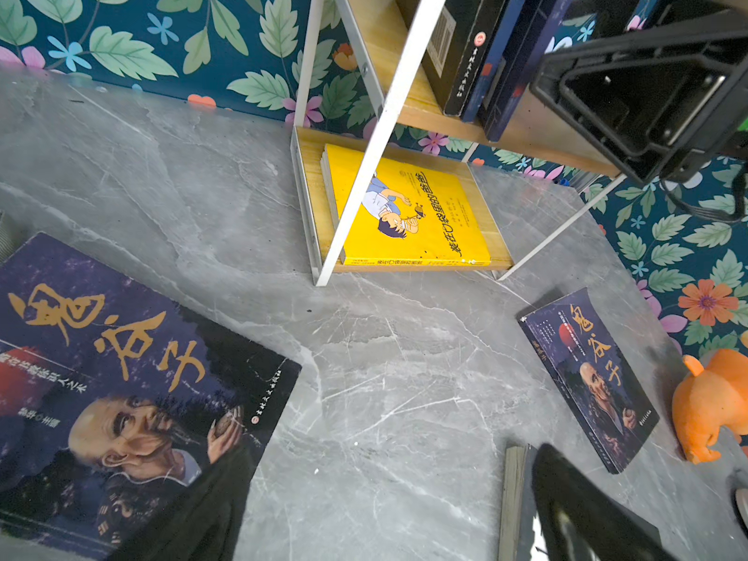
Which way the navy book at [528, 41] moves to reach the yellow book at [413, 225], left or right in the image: left.
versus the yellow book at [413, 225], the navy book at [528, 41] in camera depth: closer
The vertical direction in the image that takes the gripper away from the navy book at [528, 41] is down.
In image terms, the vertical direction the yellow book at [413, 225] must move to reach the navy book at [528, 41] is up.
